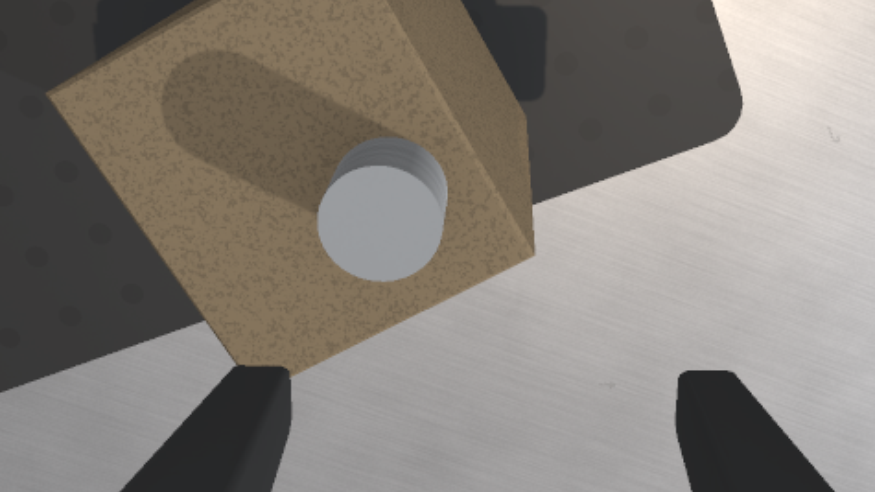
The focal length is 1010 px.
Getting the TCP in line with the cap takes 1.6 centimetres left and 0.2 centimetres up.
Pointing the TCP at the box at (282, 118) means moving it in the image up.
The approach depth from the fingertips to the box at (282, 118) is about 6.5 centimetres.
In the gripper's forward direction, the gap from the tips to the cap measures 5.0 centimetres.
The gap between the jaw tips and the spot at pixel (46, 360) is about 21.0 centimetres.
